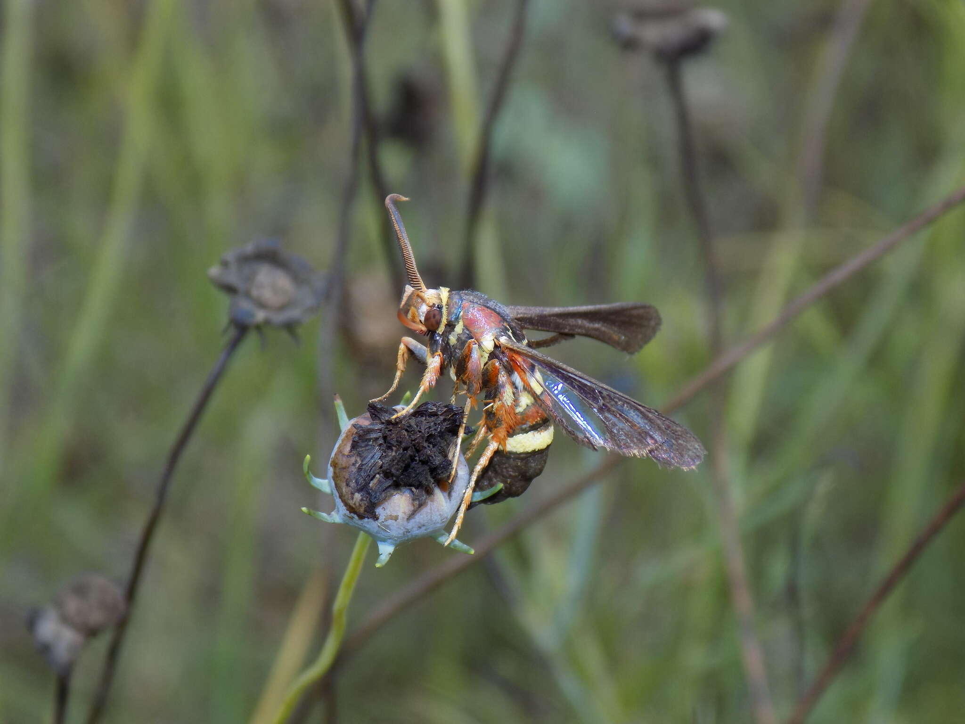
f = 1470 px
> how far away is the seed head at (268, 285) from the camera in this shot
Measure in centimetres. Just the number.
9.8
> What distance is the dried seed pod at (396, 475) from the camera at in centimetres? Just the number.
8.3
> depth of the moth
Measure in centimetres. Just the number.
9.1
